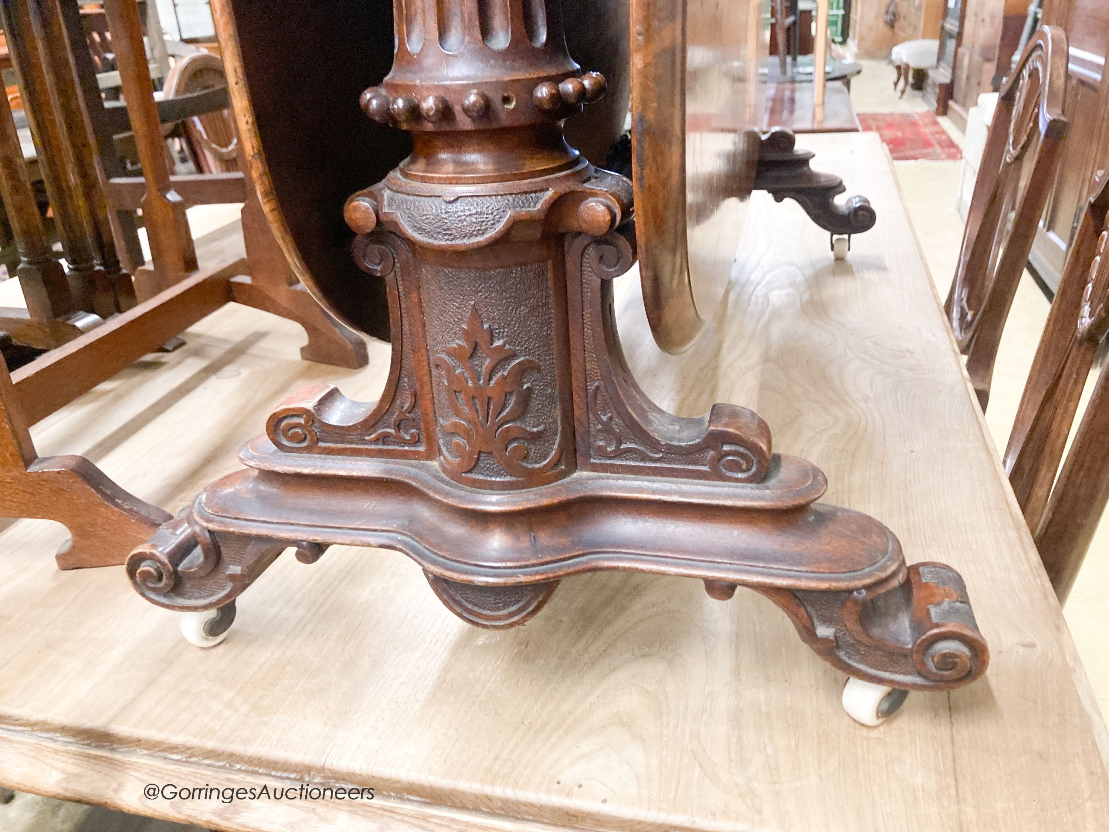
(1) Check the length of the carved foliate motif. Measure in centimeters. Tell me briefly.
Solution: It measures roughly 12.1 cm.
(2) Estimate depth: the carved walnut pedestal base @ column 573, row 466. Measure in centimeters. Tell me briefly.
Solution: Looks like 94.7 cm.
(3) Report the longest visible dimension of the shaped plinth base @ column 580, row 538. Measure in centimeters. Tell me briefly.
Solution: Approximately 59.2 cm.
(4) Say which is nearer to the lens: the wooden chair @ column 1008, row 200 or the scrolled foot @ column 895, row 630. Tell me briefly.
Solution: The scrolled foot, by the look of it.
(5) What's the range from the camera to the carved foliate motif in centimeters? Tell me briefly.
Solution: It's 90.9 cm away.
